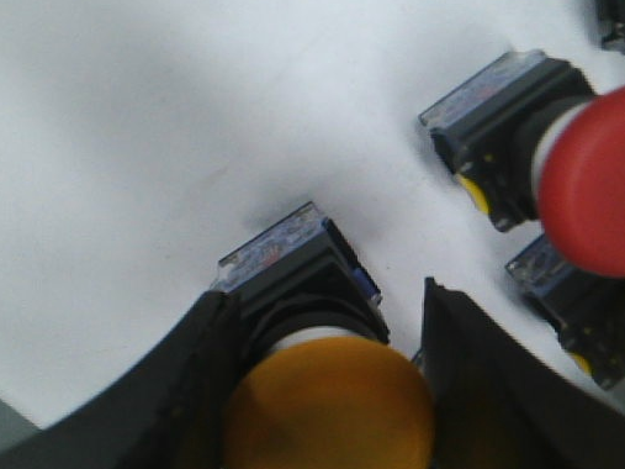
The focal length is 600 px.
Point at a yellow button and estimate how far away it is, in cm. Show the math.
Position in the image: (329, 423)
Opposite edges: (224, 427), (433, 427)
Span in pixels = 433 - 224 = 209 px
True span ≈ 3.7 cm
Depth = focal length · true span / span in pixels = 600 · 3.7 / 209 = 10.6 cm
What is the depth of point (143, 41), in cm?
16.3
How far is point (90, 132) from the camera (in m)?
0.17
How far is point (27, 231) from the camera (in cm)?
17.2
